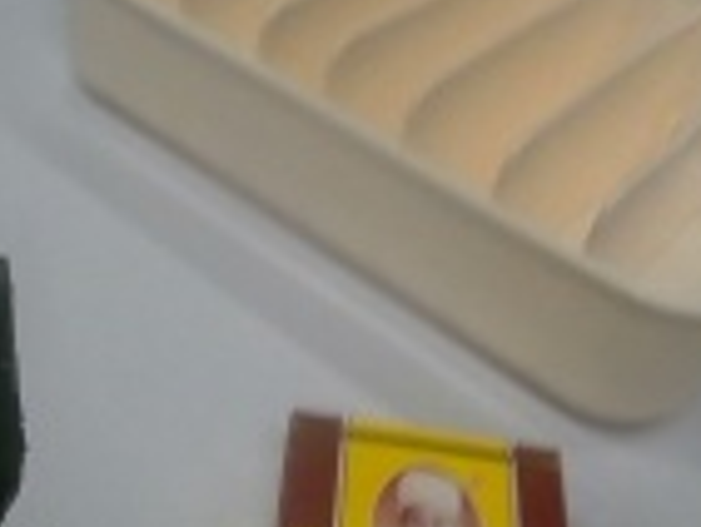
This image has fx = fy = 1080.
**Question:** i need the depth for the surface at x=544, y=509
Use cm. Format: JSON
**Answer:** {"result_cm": 22.1}

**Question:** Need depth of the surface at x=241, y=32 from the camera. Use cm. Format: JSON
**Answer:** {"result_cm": 30.8}

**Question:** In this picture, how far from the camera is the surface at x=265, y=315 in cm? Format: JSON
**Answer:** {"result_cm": 28.4}

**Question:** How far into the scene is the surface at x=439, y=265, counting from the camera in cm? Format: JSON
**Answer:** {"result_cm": 27.3}

